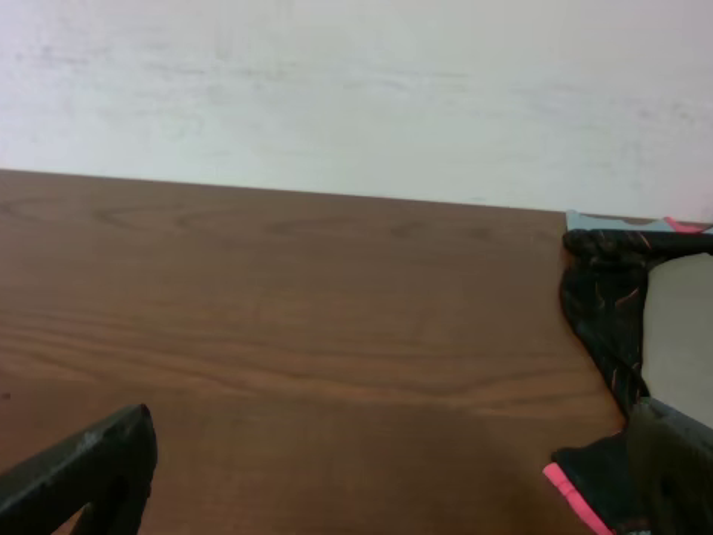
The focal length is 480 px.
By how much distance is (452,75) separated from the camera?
0.54 metres

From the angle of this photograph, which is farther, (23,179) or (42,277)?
(23,179)

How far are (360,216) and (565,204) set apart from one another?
0.26 m

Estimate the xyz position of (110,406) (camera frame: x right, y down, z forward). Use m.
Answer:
(-0.156, 0.089, 0.317)

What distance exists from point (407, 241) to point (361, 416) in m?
0.25

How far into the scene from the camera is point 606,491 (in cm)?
25.7

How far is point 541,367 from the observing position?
0.35 meters

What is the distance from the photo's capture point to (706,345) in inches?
13.47

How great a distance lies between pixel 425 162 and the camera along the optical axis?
1.928 ft

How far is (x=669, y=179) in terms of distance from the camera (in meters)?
0.56

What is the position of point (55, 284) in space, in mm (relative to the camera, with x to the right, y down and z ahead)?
(-260, 15, 431)

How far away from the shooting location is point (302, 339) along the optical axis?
1.243 feet

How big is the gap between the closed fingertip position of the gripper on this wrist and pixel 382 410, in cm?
23.1

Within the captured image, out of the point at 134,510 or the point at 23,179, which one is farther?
the point at 23,179

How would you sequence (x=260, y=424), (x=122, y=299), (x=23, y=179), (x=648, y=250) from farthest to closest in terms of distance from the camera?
(x=23, y=179), (x=648, y=250), (x=122, y=299), (x=260, y=424)

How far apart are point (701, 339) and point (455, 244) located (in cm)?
24.5

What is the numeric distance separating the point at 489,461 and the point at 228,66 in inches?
19.48

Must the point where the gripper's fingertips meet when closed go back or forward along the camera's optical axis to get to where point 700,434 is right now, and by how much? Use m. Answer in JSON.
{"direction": "back", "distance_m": 0.020}

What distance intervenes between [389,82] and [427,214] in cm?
15.8

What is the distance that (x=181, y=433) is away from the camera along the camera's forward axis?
30.1 centimetres

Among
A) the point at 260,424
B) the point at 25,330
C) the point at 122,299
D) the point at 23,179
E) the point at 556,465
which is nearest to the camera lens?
the point at 556,465

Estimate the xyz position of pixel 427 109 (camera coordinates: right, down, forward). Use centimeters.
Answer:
(8.3, -18.4, 55.6)

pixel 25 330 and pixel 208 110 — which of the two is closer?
pixel 25 330

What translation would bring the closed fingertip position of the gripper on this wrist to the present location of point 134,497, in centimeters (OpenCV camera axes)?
(-4.7, 0.8, -0.3)

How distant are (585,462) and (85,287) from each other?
16.24 inches

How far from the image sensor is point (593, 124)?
54.4 centimetres

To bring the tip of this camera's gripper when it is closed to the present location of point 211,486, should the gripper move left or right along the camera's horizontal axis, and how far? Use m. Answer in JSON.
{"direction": "left", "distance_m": 0.085}
